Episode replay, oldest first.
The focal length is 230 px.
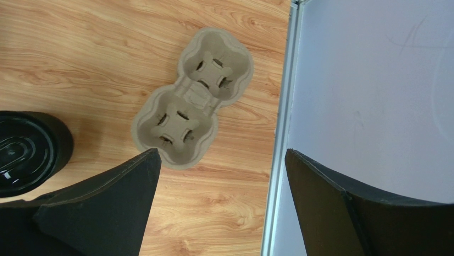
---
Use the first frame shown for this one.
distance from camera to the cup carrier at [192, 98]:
32.9cm.
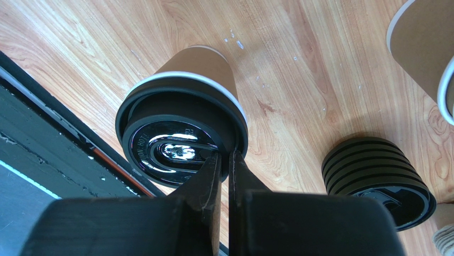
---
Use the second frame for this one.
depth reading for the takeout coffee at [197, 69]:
14.5cm.
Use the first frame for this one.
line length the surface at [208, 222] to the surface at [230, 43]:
30.9cm.
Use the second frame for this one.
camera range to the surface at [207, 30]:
20.7cm.
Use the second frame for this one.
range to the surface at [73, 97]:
25.8cm.
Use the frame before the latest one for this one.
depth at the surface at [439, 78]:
27.8cm.
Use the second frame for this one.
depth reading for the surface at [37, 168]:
32.7cm.
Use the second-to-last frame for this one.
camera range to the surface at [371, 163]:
33.0cm.
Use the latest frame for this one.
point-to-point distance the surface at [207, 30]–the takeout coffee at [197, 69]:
8.0cm.
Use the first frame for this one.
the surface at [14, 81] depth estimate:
30.7cm.
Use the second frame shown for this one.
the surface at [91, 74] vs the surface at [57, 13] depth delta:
3.5cm.
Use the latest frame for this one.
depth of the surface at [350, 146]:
25.3cm.
